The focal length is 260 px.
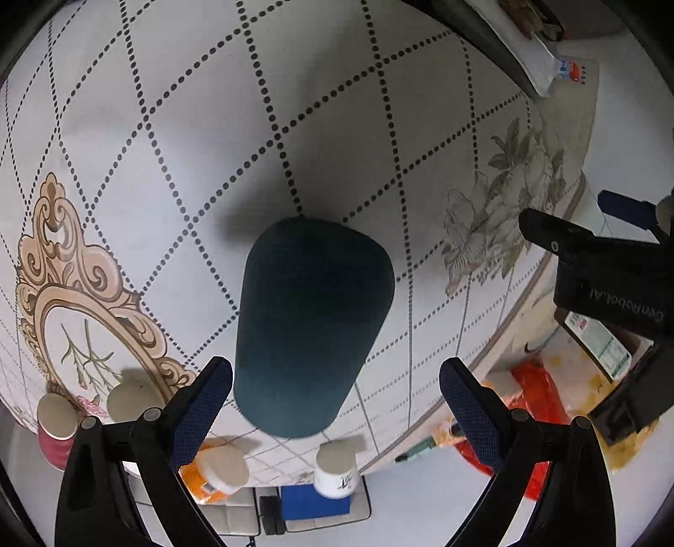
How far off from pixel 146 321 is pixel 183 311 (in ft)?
0.111

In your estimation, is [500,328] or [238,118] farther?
[500,328]

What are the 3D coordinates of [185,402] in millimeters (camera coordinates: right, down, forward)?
(-52, 44, 70)

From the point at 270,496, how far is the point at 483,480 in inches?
58.86

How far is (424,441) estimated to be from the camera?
40.1 cm

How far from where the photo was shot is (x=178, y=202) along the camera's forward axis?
0.115m

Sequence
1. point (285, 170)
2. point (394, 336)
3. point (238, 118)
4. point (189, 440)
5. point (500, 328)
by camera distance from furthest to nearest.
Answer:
point (500, 328)
point (394, 336)
point (285, 170)
point (238, 118)
point (189, 440)

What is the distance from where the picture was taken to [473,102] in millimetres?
118

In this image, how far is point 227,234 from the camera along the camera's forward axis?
13.1cm

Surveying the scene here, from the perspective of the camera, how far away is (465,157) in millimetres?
138

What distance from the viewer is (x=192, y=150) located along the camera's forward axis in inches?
4.07

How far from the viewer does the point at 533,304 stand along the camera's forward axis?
0.248m

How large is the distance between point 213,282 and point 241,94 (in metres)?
0.107

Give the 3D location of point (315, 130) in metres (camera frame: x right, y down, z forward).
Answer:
(-0.010, -0.071, 0.115)

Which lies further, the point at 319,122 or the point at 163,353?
the point at 163,353

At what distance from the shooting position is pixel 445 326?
0.714ft

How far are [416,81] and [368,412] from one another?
0.312m

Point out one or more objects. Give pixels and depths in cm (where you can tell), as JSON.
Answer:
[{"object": "red bag", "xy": [535, 400]}, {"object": "white dotted-grid tablecloth", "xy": [211, 126], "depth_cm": 10.0}, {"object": "dark teal cup", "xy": [314, 324]}]
